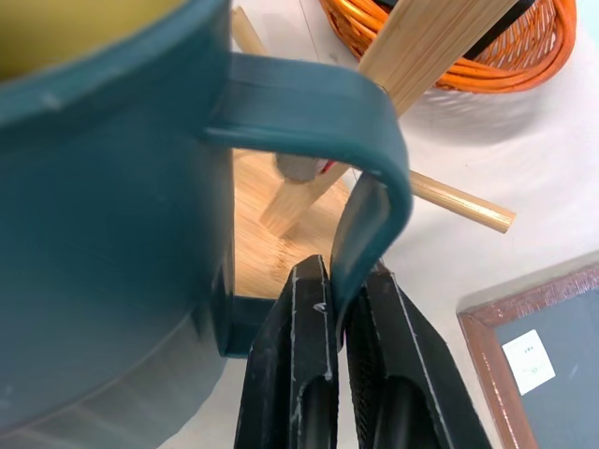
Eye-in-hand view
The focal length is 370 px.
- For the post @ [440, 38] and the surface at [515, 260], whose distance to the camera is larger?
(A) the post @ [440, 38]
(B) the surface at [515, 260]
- B
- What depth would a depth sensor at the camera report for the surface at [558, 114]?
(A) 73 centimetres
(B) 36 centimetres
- B
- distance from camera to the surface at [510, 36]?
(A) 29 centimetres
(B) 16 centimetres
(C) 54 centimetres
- A
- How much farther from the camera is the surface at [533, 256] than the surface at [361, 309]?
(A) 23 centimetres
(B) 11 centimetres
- A
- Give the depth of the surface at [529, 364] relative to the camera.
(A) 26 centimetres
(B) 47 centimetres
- A
